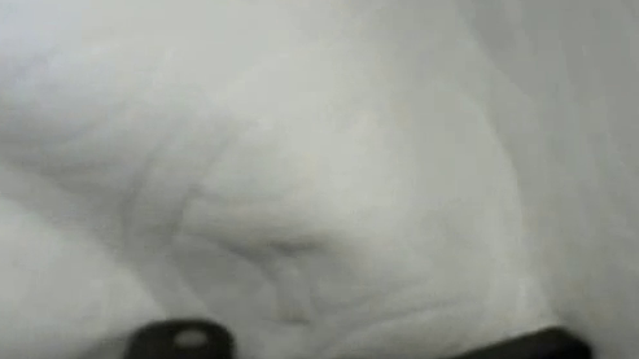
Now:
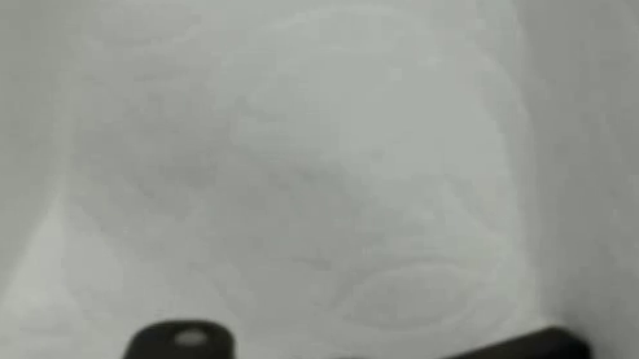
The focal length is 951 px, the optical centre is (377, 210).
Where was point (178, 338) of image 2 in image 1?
on the gripper
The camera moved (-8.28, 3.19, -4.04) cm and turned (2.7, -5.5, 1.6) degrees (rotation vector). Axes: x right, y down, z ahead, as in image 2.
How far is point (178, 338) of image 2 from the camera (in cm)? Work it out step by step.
Match in image 1: it moves with the camera, so can't triangulate
Depth ≈ 12.8 cm
